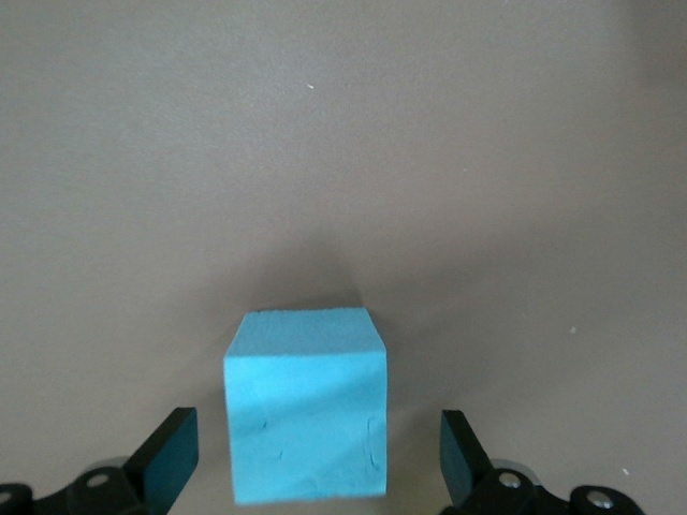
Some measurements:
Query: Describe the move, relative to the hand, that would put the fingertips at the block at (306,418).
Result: Left: 5 millimetres, up: 5 millimetres and back: 11 millimetres.
